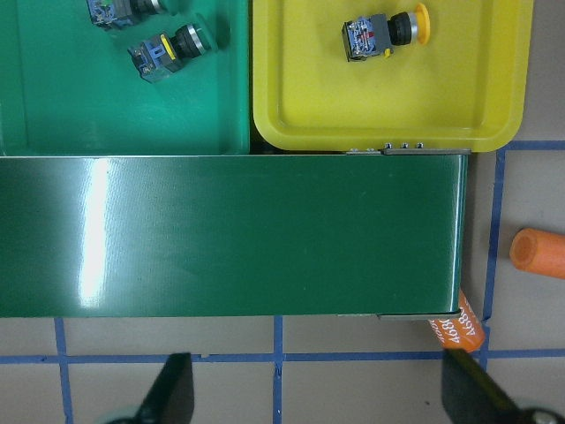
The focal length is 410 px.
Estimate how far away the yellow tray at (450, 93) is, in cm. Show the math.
True size ≈ 26.2 cm
Opposite edges: (253, 75), (525, 75)
Size in pixels = 525 − 253 = 272 px
Depth = focal length × true size / size in pixels = 410 × 26.2 / 272 = 39.5 cm
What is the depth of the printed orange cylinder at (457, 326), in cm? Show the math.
True size ≈ 4.4 cm
Opposite edges: (438, 337), (476, 316)
Size in pixels = √((476 − 438)² + (337 − 316)²) = 43 px
Depth = focal length × true size / size in pixels = 410 × 4.4 / 43 = 42.0 cm
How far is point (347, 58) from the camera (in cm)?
41.7
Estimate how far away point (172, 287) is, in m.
0.378
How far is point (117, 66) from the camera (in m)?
0.413
